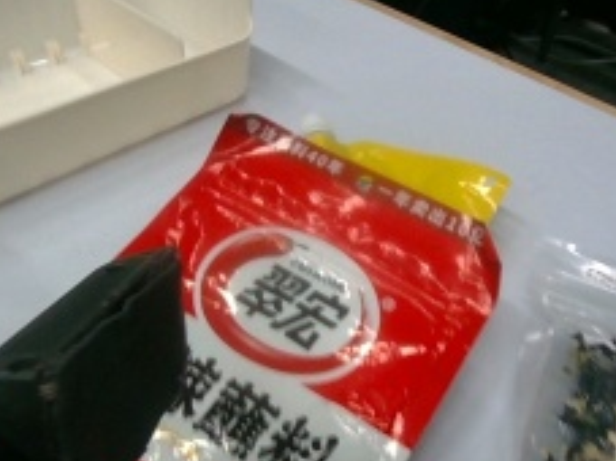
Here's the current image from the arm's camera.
distance the spot at (104, 242) to the spot at (326, 448) (inches):
6.8
distance from camera to the spot at (405, 245) (inches):
10.1
distance camera to the spot at (158, 42) (inches):
15.8
